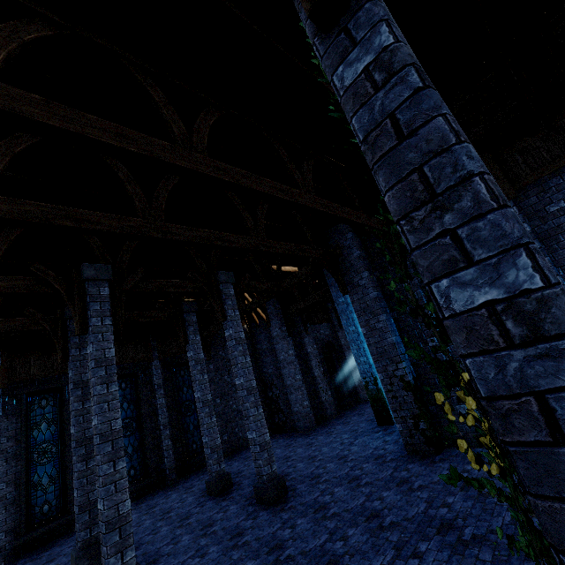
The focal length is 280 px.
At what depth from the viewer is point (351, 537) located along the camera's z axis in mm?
5496

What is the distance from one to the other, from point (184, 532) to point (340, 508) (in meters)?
4.52

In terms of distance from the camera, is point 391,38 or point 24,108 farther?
point 24,108

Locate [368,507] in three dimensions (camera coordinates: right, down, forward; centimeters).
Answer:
(194, 507, 637)

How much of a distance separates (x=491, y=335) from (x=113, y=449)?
7543mm

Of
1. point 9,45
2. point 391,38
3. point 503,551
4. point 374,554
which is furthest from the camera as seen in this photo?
point 374,554

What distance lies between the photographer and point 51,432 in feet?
38.2

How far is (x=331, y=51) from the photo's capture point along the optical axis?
1967 mm

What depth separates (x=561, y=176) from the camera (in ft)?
21.7

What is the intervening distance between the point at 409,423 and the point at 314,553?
4.60 meters

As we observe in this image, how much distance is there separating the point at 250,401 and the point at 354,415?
9917 mm

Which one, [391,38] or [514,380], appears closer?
[514,380]

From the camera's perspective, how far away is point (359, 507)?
6480 mm

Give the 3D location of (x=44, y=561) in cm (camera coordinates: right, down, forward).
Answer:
(-739, 865, 877)

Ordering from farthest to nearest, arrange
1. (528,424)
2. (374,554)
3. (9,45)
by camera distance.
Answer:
1. (374,554)
2. (9,45)
3. (528,424)

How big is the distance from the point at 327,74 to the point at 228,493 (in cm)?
1199

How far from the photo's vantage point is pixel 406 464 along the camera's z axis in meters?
7.93

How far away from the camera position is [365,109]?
5.82 ft

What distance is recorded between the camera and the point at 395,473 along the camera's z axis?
761cm

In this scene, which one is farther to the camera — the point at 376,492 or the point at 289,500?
the point at 289,500

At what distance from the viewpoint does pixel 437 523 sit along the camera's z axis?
515 cm

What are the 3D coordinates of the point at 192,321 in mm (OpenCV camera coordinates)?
(-3824, 1676, 12055)

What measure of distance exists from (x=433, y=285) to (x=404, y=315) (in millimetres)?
8380
